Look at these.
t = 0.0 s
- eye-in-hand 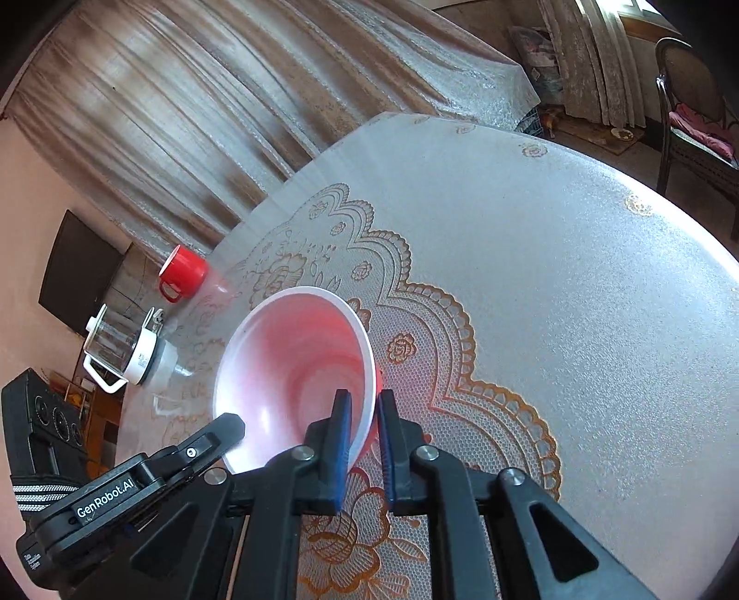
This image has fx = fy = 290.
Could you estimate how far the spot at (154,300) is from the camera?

About 1693 mm.

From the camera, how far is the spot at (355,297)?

Roughly 228 mm from the viewpoint.

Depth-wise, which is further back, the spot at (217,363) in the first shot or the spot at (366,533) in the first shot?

Looks like the spot at (217,363) in the first shot.

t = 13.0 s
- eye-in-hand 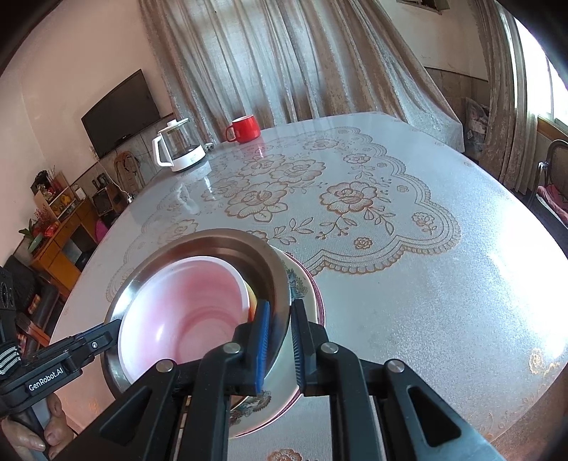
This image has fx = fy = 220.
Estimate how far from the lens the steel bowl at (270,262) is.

About 154 mm from the camera.

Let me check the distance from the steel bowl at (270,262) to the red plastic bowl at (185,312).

Estimated: 91 mm.

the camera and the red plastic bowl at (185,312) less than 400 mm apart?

yes

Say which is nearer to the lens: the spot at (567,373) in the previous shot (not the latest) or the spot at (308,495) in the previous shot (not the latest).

The spot at (308,495) in the previous shot (not the latest) is nearer.

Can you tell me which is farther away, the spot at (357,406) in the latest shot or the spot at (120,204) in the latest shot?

The spot at (120,204) in the latest shot is the more distant one.

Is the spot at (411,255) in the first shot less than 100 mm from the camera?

no

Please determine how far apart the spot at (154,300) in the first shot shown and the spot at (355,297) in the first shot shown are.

About 2134 mm apart.

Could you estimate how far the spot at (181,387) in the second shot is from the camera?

Depth: 59 mm.

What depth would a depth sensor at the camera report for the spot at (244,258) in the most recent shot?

173 mm.

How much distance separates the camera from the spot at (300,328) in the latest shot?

Approximately 92 mm.

